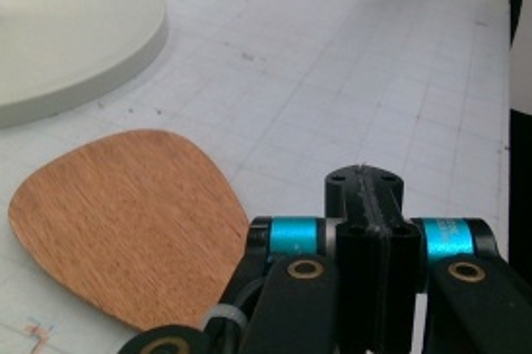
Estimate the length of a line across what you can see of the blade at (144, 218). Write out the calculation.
Actual span ≈ 7.4 cm
Endpoints: (73, 291), (207, 156)
Span in pixels = √((207 − 73)² + (291 − 156)²) = 190 px
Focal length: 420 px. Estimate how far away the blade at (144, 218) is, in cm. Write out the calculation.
Depth = focal length × actual span / span in pixels = 420 × 7.4 / 190 = 16.4 cm
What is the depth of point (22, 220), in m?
0.150
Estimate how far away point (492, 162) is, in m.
0.218
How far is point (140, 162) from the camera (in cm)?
17.9
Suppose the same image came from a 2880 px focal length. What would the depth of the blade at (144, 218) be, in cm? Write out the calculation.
Depth = focal length × actual span / span in pixels = 2880 × 7.4 / 190 = 112.2 cm
